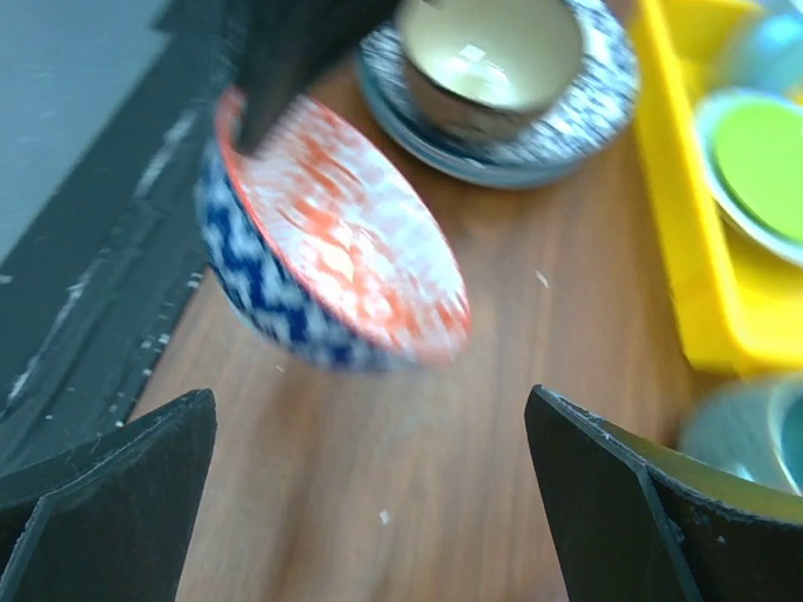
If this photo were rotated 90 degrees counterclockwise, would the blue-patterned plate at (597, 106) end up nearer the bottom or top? top
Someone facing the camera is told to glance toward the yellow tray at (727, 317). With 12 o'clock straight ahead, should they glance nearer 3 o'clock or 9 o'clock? 9 o'clock
